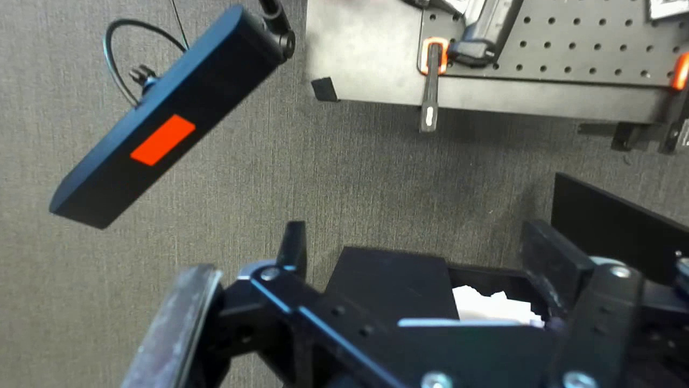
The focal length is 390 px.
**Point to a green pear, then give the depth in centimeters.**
I don't see the green pear anywhere in the frame.

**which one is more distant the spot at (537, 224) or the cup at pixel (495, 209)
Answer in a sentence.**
No cup in view, so I can't say.

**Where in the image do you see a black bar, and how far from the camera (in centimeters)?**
(161, 123), 21.9cm

